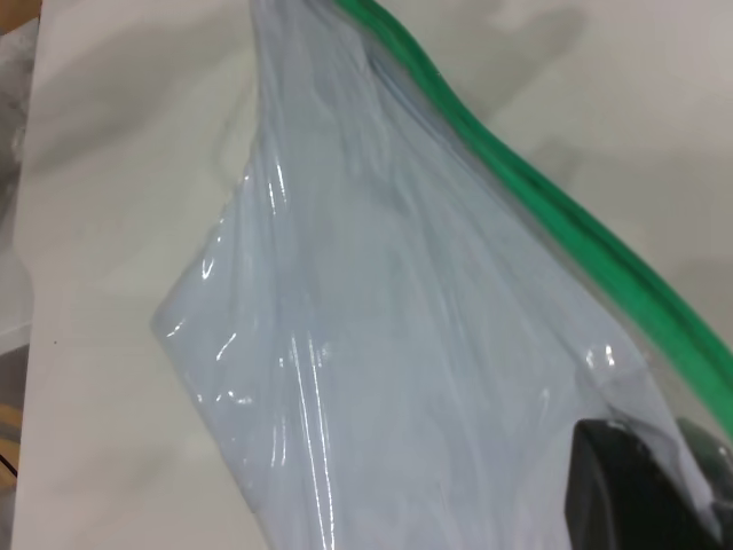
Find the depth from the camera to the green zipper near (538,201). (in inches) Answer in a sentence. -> The distance from the camera to the green zipper near (538,201) is 12.1in.
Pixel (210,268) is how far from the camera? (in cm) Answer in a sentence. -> From where the picture was taken, pixel (210,268) is about 37.7cm away.
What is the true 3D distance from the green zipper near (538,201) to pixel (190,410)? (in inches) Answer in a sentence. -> A string stretched from the green zipper near (538,201) to pixel (190,410) would measure 7.7in.
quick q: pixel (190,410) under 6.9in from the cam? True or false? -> False
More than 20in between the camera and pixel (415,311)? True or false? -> False
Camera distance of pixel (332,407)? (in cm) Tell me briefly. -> From the lens, pixel (332,407) is about 30.5cm away.
